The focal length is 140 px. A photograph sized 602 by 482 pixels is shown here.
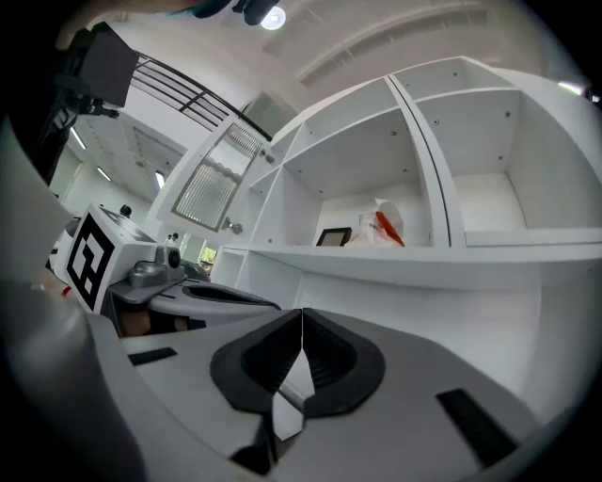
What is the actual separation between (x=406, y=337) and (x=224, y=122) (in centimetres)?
92.9

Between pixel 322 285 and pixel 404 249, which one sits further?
pixel 322 285

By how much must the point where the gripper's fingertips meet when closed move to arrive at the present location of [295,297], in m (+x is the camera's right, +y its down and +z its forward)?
(-0.020, 0.153, 0.384)

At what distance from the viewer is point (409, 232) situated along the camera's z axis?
1.081 ft

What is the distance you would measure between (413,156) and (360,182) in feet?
0.61

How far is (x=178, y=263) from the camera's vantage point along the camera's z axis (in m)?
0.12

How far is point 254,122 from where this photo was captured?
2396 mm

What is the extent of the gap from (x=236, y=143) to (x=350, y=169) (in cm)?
59.3

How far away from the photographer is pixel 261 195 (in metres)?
0.70

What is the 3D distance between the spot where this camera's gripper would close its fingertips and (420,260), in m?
0.12

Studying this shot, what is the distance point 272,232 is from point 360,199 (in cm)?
33.2

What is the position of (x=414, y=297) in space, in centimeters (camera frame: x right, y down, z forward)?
(26.5, 13.9, 27.5)

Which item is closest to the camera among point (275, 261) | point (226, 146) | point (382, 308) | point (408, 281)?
point (408, 281)

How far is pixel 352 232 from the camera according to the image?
18.02 inches

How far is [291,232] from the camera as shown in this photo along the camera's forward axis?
0.49 meters

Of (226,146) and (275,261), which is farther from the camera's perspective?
(226,146)

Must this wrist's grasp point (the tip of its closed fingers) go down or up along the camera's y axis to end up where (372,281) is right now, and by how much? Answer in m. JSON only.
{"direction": "down", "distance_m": 0.059}

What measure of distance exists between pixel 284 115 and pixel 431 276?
13.985ft

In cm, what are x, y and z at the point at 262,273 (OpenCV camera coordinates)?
(-11.9, 9.9, 40.4)

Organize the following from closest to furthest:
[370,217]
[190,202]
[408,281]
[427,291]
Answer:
[370,217]
[408,281]
[427,291]
[190,202]

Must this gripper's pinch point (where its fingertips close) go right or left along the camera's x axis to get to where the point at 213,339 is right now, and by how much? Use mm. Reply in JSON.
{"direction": "left", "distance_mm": 33}

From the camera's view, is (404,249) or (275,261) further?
(275,261)

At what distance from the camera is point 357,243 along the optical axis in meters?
0.18

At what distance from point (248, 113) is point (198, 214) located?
318.3cm

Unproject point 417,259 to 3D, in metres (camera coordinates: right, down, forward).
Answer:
(0.111, 0.019, 0.116)

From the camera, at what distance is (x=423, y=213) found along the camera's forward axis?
1.035ft

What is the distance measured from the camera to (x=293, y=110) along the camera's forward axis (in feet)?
9.58
